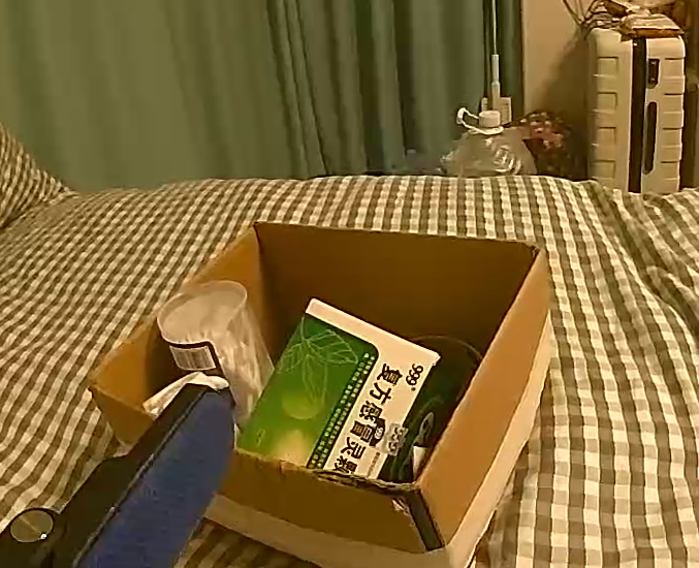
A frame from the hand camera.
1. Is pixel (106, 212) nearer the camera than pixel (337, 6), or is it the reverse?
pixel (106, 212)
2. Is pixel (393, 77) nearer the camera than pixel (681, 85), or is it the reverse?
pixel (681, 85)
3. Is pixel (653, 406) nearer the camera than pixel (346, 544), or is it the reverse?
pixel (346, 544)
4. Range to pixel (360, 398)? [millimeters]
roughly 309 millimetres
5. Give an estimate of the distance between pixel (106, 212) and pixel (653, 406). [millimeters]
roughly 685 millimetres
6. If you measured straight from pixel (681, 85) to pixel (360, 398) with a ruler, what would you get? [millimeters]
roughly 1661 millimetres
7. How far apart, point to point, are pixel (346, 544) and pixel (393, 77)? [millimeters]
roughly 2142 millimetres
